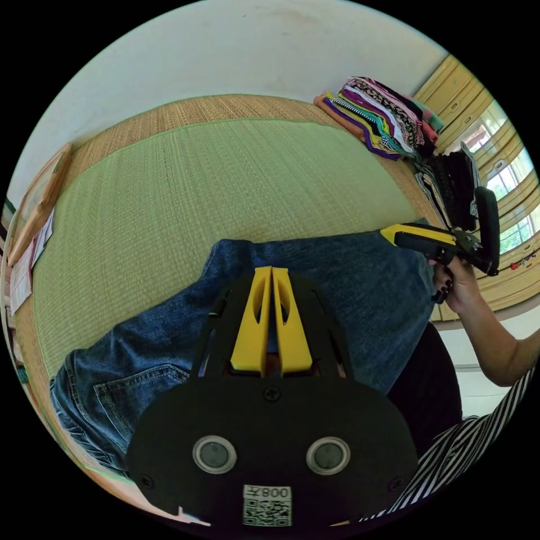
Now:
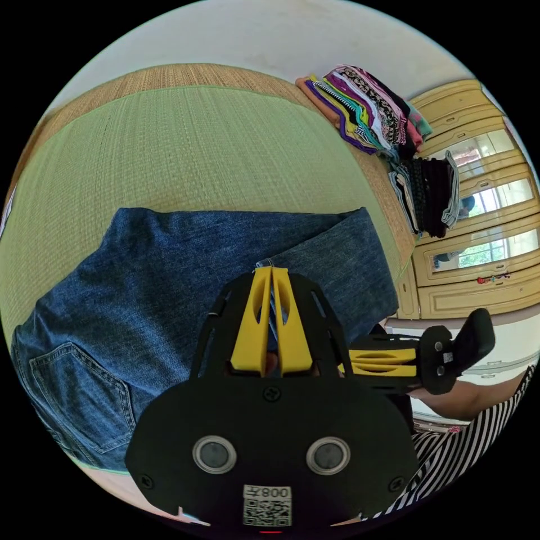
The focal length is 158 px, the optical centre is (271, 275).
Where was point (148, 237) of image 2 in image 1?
[250, 263]
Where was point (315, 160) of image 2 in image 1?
[357, 180]
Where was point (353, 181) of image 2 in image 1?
[390, 193]
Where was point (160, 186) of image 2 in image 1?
[245, 218]
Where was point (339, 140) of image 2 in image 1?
[368, 154]
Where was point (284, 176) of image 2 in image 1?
[340, 201]
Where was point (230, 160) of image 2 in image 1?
[295, 191]
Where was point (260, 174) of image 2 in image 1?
[321, 201]
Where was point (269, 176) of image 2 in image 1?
[329, 203]
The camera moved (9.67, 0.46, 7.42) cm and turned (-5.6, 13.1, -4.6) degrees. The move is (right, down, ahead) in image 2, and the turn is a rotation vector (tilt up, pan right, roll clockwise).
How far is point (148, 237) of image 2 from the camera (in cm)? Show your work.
Same point in image 1: (250, 263)
Lens distortion: too large to triangulate
Depth by eye ~ 20.9 cm
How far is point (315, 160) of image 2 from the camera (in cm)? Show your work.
Same point in image 1: (357, 180)
Lens distortion: too large to triangulate
Depth by eye ~ 46.9 cm
